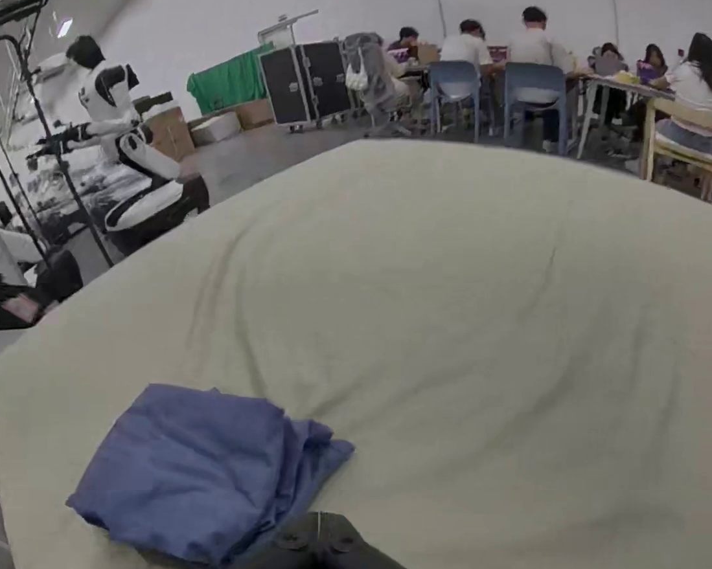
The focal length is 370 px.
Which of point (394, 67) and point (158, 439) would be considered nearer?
point (158, 439)

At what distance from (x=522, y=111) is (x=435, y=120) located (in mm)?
1214

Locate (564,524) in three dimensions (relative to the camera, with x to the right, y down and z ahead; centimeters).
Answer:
(17.2, 17.6, 21.9)

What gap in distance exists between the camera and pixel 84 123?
1605 mm

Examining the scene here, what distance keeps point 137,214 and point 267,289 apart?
1.973m

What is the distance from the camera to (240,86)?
7398mm

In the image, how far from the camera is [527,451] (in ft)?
0.922

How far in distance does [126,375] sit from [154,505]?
276 millimetres

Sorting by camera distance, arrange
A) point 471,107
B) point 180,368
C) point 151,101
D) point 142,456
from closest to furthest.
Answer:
point 142,456
point 180,368
point 471,107
point 151,101

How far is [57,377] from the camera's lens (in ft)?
1.533

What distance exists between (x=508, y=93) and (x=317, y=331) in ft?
9.473

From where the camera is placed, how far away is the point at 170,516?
22.0cm

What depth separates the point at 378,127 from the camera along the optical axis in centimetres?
393.6

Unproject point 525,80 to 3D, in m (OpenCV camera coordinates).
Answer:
(1.255, -1.566, 2.365)

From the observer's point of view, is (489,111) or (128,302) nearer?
(128,302)

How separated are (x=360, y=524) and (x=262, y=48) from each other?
8.603 m

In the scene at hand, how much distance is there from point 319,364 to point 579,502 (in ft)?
0.986

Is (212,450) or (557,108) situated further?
(557,108)

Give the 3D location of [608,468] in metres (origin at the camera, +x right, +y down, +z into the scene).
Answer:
(0.229, 0.146, 0.250)

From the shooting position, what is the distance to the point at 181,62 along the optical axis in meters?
7.244

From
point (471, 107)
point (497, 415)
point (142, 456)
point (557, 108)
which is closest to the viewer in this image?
point (142, 456)

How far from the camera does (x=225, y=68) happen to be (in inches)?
285.34

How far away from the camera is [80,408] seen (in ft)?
1.302
